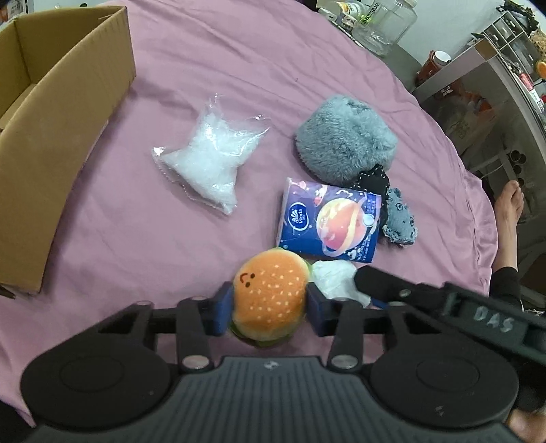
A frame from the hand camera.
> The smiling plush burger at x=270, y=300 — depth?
126 mm
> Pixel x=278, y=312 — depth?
125 mm
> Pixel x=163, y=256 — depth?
160 mm
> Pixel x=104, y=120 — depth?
152 mm
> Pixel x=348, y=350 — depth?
65 mm
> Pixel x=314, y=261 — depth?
184 mm
